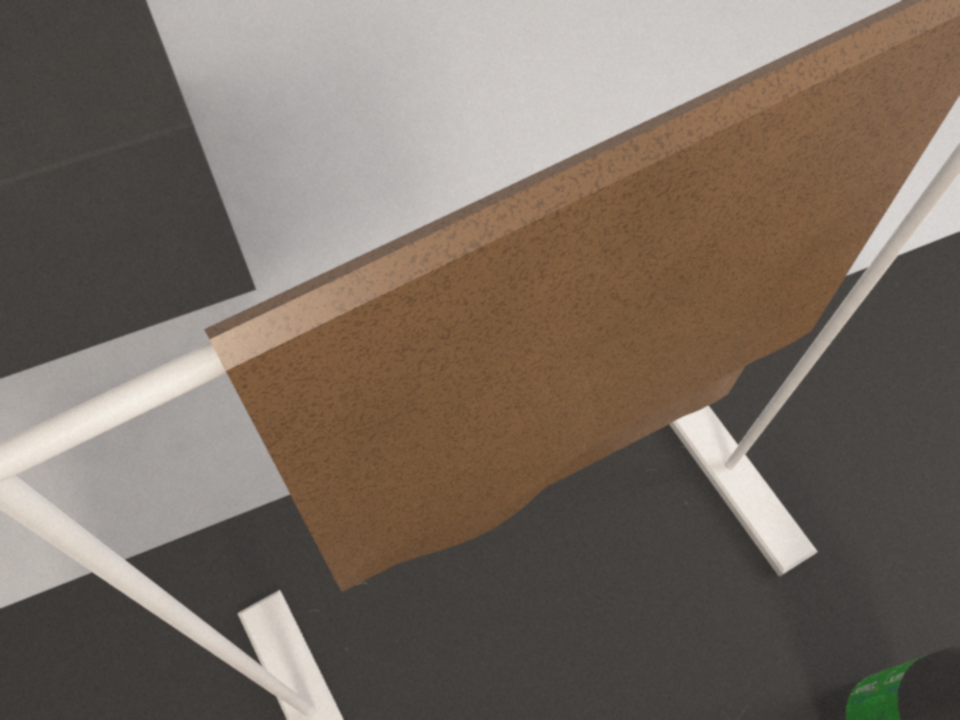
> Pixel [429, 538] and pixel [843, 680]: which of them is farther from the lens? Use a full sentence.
Checking pixel [429, 538] against pixel [843, 680], the farther from the camera turns out to be pixel [843, 680].
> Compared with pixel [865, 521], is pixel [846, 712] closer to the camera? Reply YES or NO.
YES
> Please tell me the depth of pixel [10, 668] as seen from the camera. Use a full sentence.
The image puts pixel [10, 668] at a depth of 61.2cm.
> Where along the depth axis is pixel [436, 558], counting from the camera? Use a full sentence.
Pixel [436, 558] sits 64.8cm from the camera.
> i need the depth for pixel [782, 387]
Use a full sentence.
Pixel [782, 387] appears at a camera distance of 54.9cm.
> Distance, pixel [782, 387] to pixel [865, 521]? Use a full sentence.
The vector from pixel [782, 387] to pixel [865, 521] has a length of 18.0cm.
